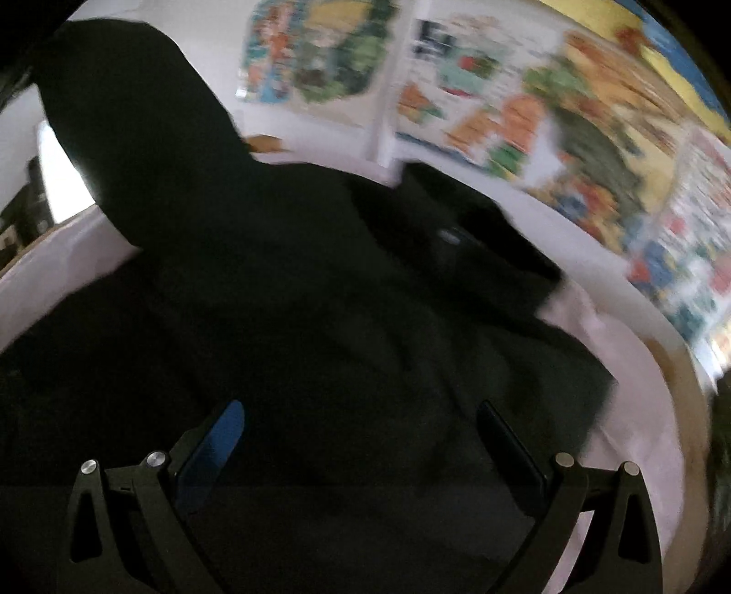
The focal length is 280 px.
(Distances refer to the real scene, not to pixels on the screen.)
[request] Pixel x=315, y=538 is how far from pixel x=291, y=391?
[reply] It's about 103 millimetres.
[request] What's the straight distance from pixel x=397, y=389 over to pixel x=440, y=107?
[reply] The distance is about 487 millimetres.
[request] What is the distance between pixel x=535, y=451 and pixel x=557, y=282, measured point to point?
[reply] Looks like 248 millimetres.
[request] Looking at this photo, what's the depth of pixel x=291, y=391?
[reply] It's about 188 millimetres away.
